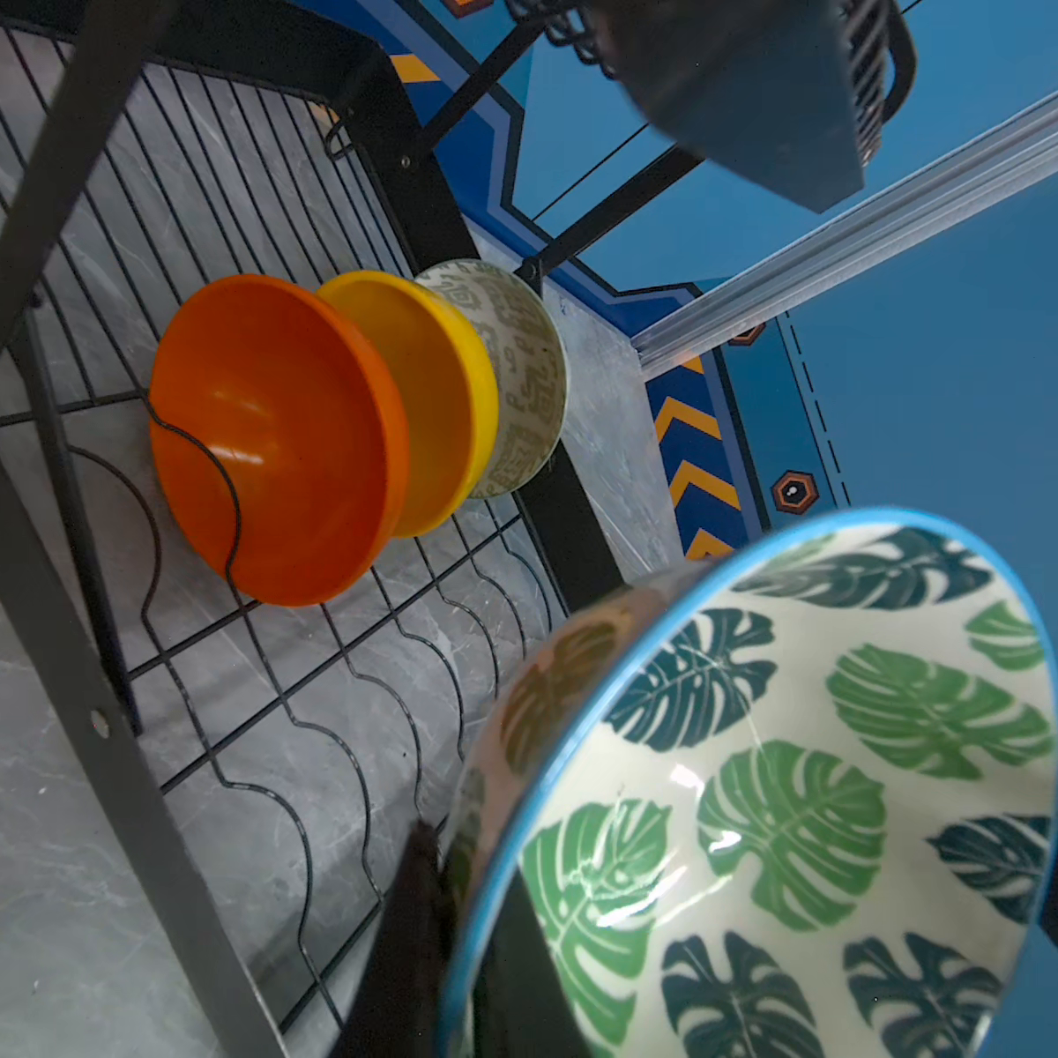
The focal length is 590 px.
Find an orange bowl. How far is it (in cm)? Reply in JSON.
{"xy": [271, 380], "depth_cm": 22.9}
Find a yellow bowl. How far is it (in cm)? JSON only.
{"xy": [423, 336], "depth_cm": 23.6}
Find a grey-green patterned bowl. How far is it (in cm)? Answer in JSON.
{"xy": [758, 780], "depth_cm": 13.5}
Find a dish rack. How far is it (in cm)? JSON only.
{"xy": [48, 163], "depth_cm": 10.3}
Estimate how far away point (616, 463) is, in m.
0.583
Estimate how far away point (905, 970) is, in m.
0.123
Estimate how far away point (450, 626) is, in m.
0.352
